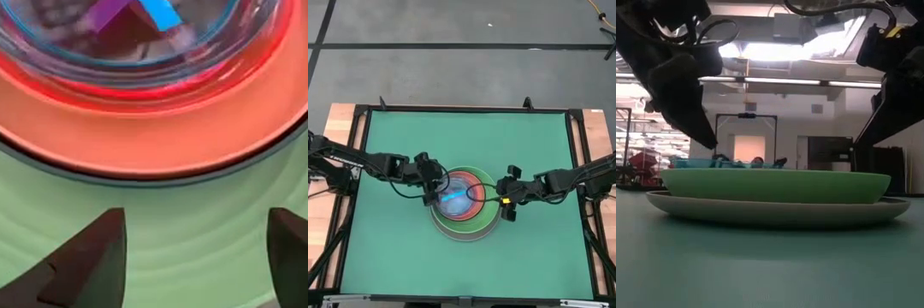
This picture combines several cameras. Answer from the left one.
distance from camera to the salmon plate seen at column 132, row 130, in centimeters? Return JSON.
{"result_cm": 16.8}
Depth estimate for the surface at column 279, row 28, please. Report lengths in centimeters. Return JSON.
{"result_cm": 19.0}
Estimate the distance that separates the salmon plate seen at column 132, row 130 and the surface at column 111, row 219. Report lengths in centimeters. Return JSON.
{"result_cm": 7.6}
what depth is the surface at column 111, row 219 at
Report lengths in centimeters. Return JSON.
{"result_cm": 9.6}
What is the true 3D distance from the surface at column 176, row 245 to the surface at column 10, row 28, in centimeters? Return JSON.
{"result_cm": 11.7}
